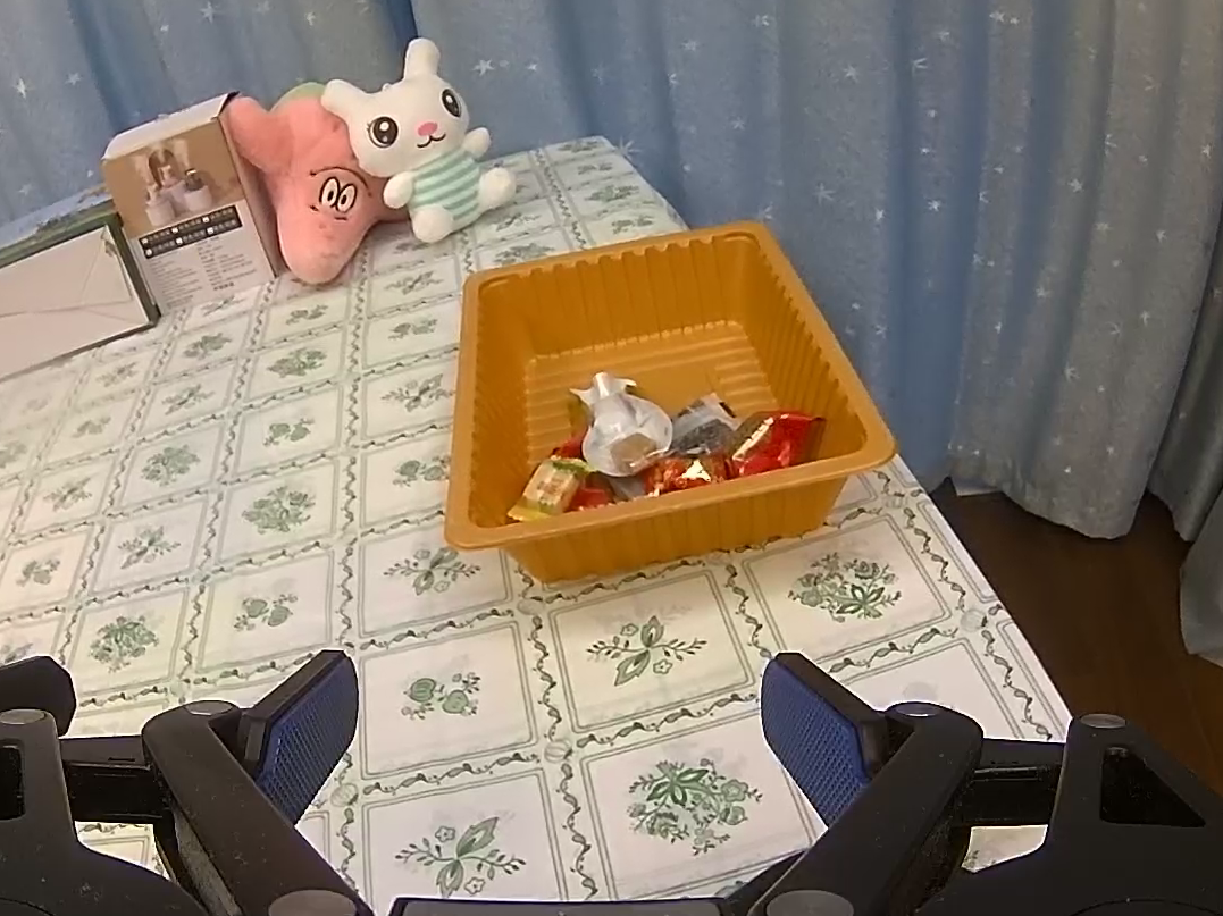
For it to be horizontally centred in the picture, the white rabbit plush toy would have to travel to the right.
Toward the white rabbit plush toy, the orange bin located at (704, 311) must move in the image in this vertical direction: up.
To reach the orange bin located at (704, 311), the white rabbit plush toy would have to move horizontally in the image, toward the right.
